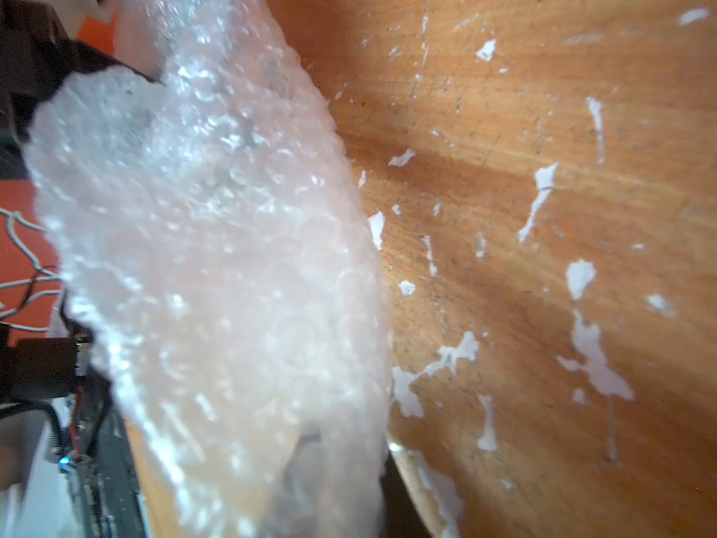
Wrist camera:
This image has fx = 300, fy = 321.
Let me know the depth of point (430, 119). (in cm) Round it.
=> 12 cm
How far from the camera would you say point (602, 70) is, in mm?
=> 91 mm
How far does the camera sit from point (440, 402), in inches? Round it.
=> 4 in
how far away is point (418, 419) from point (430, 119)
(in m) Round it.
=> 0.11 m
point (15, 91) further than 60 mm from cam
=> Yes
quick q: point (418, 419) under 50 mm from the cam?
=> No
